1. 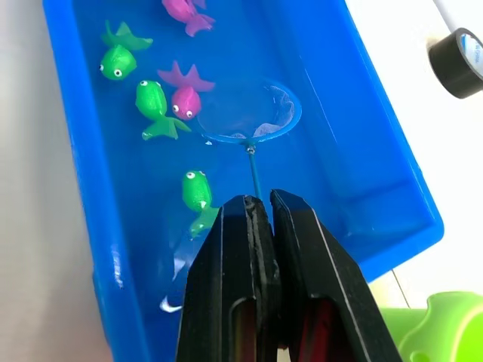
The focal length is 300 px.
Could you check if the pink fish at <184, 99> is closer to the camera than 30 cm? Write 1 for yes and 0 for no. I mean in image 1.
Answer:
1
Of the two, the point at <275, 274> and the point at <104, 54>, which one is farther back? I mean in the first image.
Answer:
The point at <104, 54>
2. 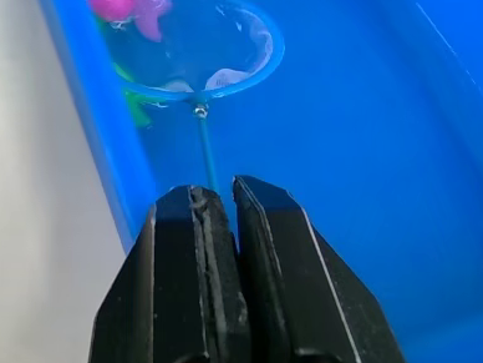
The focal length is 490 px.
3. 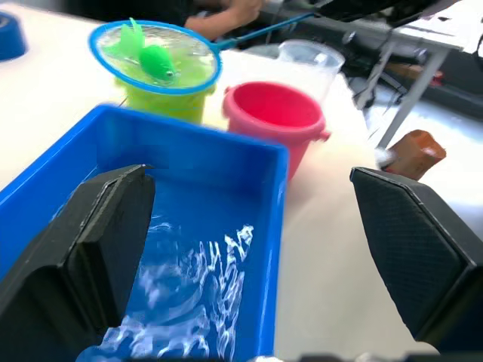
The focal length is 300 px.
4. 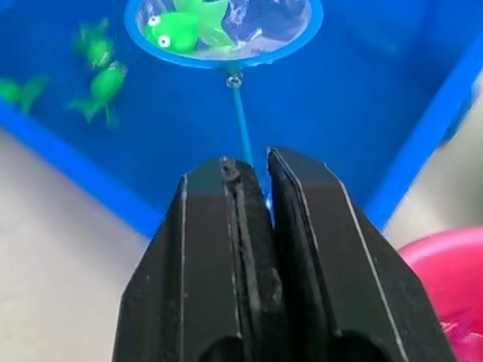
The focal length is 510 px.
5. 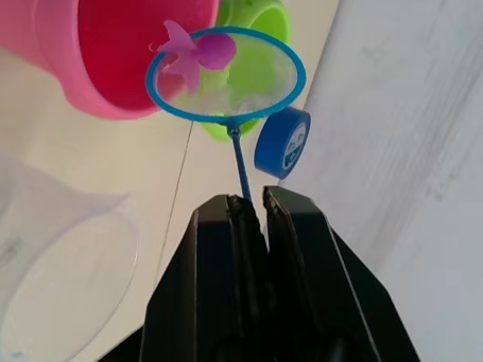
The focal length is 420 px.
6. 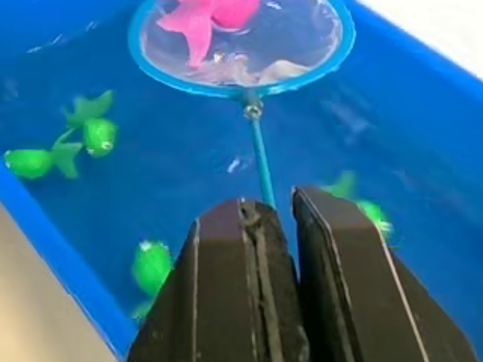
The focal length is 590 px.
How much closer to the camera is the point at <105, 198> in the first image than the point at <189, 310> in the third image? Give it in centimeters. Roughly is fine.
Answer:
9 cm
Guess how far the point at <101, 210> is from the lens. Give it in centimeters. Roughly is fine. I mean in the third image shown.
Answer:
6 cm
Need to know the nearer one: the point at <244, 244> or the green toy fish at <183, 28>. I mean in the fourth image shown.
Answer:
The point at <244, 244>
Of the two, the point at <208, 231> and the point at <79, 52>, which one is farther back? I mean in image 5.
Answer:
The point at <79, 52>
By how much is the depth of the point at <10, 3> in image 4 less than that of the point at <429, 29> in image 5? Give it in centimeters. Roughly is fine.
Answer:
34 cm
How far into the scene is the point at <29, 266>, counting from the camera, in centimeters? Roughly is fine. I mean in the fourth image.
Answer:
28 cm
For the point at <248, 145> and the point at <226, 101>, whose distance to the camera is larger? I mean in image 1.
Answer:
The point at <226, 101>
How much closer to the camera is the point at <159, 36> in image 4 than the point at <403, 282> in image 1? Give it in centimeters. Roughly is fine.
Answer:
4 cm
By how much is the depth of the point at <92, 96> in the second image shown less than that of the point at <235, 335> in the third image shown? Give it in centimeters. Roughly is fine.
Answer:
7 cm
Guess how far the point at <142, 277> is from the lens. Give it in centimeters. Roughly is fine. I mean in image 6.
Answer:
25 cm
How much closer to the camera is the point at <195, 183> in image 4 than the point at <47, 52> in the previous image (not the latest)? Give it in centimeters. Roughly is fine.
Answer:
9 cm
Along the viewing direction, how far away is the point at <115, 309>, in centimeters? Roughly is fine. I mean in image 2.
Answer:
6 cm
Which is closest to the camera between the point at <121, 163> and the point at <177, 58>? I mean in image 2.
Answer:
The point at <121, 163>
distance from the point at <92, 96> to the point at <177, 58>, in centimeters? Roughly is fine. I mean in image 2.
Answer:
8 cm
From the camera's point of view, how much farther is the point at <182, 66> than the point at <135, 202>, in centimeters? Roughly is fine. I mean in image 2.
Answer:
8 cm
